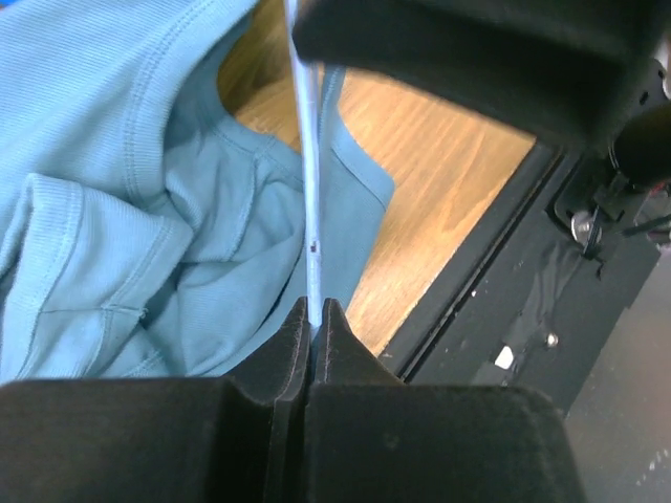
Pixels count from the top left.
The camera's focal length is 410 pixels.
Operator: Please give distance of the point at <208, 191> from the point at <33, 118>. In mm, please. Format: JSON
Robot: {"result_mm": 88}
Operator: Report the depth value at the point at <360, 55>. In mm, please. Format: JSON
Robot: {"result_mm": 100}
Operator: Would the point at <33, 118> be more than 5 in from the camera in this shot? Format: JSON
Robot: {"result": true}
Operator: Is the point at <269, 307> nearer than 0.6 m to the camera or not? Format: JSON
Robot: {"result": true}
